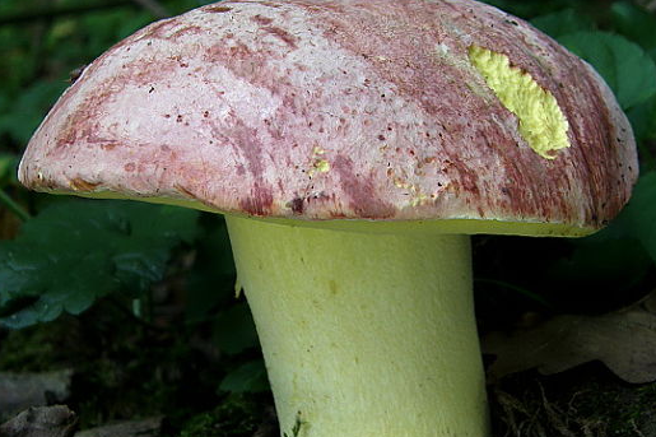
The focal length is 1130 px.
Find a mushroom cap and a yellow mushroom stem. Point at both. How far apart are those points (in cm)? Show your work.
Mushroom cap: at (345, 117), depth ≈ 20.0 cm
Yellow mushroom stem: at (372, 352), depth ≈ 23.8 cm
Gap in the image plane ≈ 4.5 cm
Depth gap = 23.8 - 20.0 = 3.8 cm
Distance = √(gap in the image plane² + depth gap²) = √(4.5² + 3.8²) = 5.9 cm
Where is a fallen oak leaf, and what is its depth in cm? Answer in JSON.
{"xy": [600, 342], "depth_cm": 27.0}
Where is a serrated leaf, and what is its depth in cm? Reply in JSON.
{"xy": [83, 256], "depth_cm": 28.1}
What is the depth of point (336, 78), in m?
0.204
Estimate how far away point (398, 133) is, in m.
0.201
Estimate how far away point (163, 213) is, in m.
0.299
